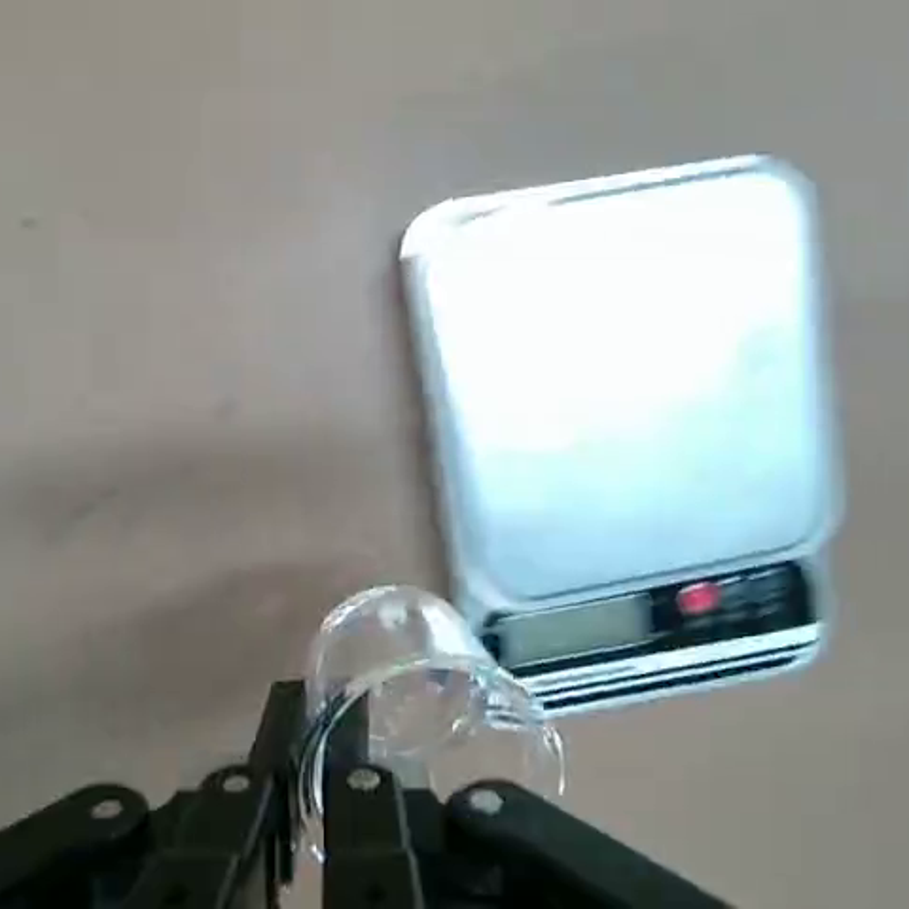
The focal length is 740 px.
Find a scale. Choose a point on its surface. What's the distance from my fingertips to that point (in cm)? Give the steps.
Where the fingertips would meet: pixel (324, 714), depth ≈ 15.6 cm
Scale: pixel (623, 358), depth ≈ 26.3 cm
Forward = object depth − fingertip depth = 26.3 − 15.6 = 10.7 cm
Right of the fingertips ≈ 10.2 cm
Down from the fingertips ≈ -9.0 cm
Straight-line distance = √(forward² + right² + down²) = √(10.7² + 10.2² + (-9.0)²) = 17.3 cm
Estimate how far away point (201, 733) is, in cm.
30.1
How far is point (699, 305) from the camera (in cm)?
26.1
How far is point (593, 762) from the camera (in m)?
0.313
